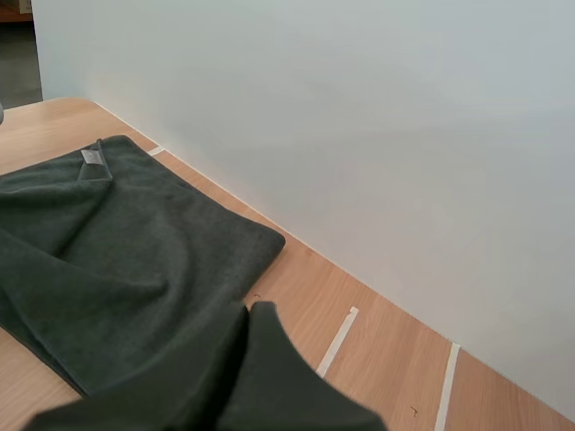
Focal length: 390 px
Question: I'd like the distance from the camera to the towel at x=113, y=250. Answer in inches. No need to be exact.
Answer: Looks like 21 in.

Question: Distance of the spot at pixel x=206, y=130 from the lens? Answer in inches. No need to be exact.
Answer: It's about 26 in away.

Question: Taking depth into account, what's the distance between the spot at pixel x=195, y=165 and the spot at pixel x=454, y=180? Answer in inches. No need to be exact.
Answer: Looks like 17 in.

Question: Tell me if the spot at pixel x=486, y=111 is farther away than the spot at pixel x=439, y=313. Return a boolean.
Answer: False

